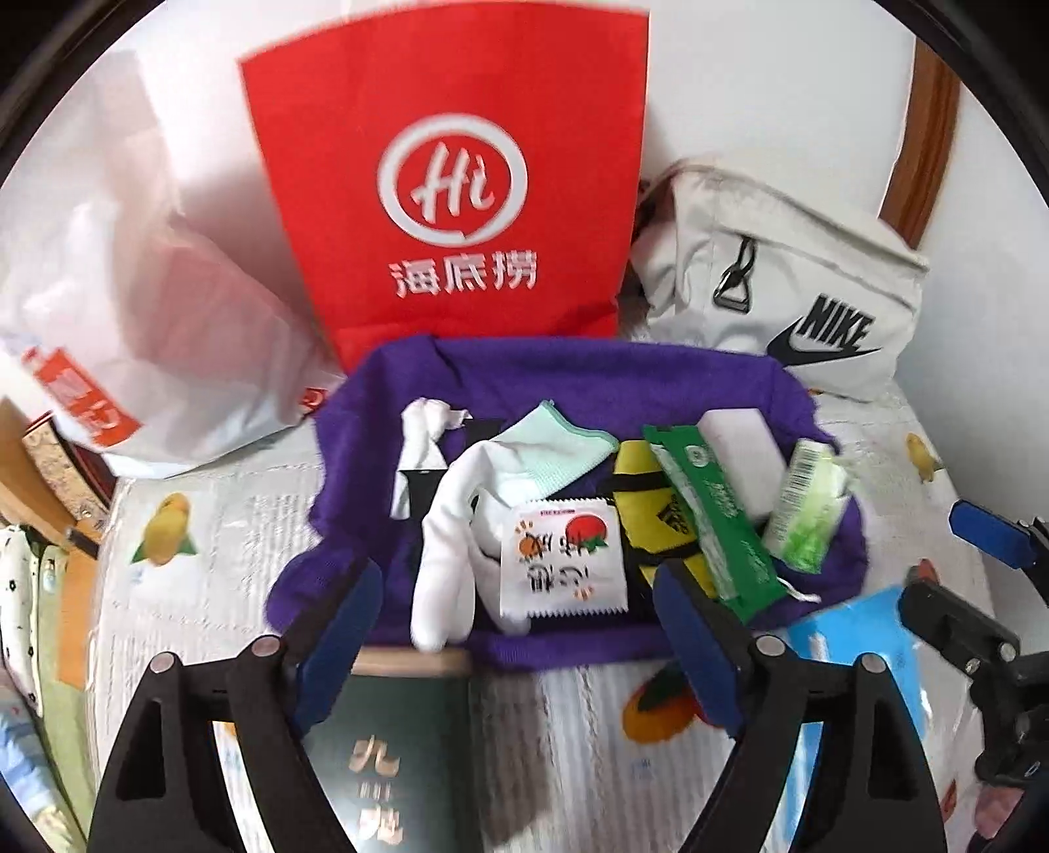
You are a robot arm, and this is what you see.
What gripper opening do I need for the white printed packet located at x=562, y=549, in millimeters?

I'd estimate 64mm.

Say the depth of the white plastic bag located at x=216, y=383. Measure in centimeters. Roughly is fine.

Estimated at 21cm.

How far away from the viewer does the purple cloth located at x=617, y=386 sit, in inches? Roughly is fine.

Approximately 12in.

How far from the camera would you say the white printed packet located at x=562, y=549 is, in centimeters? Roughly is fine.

Looks like 20cm.

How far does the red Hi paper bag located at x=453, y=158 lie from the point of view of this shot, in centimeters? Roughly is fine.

The depth is 18cm.

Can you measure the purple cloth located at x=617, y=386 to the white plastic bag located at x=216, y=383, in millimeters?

Roughly 290mm.

